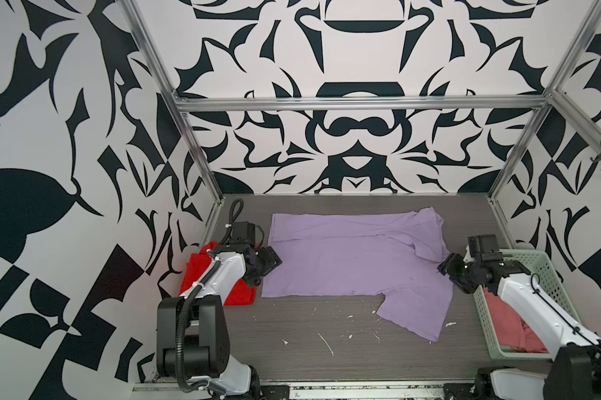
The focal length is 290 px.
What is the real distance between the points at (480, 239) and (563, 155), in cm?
48.6
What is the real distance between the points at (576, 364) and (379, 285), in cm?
58.6
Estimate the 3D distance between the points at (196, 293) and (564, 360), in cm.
57.3
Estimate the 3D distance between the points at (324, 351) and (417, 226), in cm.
56.9
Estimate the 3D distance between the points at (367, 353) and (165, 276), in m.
0.68
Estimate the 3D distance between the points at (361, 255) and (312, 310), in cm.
25.5
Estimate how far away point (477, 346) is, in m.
0.85
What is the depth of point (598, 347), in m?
0.43
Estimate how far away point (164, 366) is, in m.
0.44
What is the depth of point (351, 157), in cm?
114.4
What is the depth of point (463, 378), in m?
0.78
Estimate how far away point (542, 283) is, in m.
0.96
